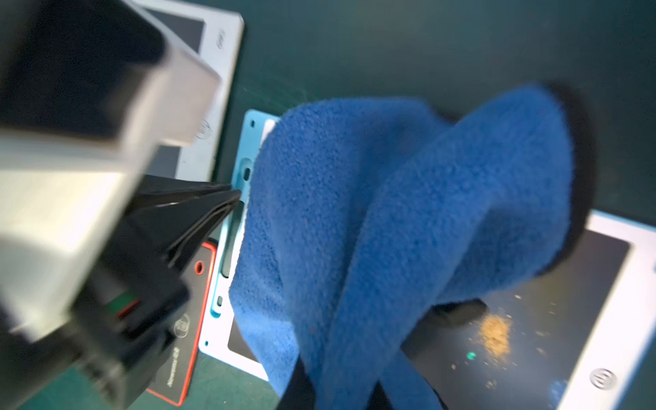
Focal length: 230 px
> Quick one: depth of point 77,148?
approximately 0.046 meters
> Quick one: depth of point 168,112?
approximately 0.060 meters
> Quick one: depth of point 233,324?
approximately 0.186 meters
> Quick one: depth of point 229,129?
approximately 0.172 meters
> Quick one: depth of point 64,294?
approximately 0.065 meters
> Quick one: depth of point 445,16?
approximately 0.145 meters
